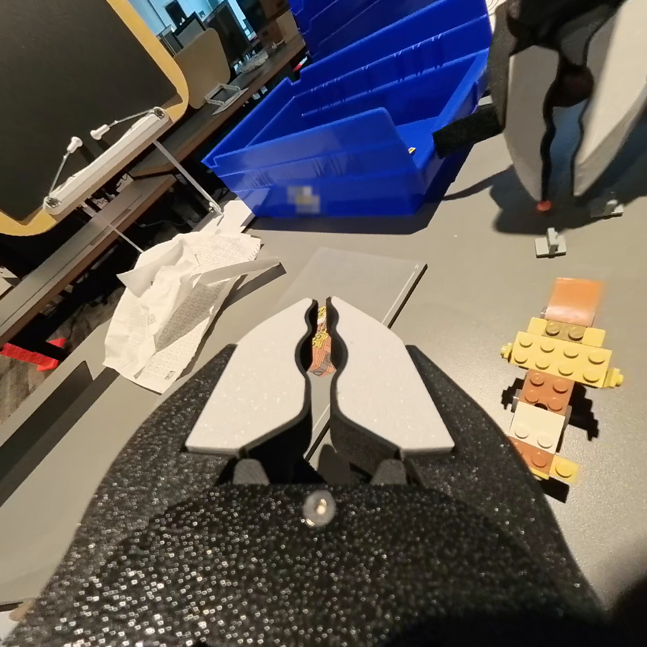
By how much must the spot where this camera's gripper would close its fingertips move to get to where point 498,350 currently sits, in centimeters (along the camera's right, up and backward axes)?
(11.1, -2.7, -2.7)

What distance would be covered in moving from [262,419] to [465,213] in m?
0.259

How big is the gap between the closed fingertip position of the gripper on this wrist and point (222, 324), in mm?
210

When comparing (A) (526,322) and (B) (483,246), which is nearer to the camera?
(A) (526,322)

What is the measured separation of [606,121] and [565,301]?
11.8 cm

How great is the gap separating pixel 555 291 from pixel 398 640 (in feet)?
0.491

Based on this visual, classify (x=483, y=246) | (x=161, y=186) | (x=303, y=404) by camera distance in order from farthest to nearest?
(x=161, y=186) > (x=483, y=246) > (x=303, y=404)

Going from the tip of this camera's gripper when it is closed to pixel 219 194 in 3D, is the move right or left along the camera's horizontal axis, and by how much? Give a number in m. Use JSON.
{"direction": "left", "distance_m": 0.794}

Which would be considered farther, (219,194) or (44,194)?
(219,194)

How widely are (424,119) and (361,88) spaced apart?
100mm

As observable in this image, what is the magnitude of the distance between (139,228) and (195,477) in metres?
1.759

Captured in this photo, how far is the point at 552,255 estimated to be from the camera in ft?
0.616

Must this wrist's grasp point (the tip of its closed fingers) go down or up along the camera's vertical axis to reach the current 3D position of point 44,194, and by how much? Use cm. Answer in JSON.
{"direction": "up", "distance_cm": 16.1}

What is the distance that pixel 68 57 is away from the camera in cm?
34.5

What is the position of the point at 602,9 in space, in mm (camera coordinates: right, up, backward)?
(157, 176, -152)

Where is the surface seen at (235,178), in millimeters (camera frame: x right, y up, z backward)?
(-118, 194, -363)

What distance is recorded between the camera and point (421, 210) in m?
0.273

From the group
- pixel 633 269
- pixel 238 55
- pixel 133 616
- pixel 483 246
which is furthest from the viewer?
pixel 238 55

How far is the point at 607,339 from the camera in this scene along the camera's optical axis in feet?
0.487

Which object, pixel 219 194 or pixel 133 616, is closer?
pixel 133 616

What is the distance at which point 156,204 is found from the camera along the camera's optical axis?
1515 mm

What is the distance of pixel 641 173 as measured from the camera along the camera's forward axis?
191mm

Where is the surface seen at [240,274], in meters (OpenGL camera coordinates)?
(-0.100, 0.059, -0.326)

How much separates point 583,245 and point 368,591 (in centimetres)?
23.8

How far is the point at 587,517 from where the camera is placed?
11.7cm

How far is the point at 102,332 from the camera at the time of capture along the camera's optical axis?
46.0 centimetres

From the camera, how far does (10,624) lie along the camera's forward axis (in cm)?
17.4
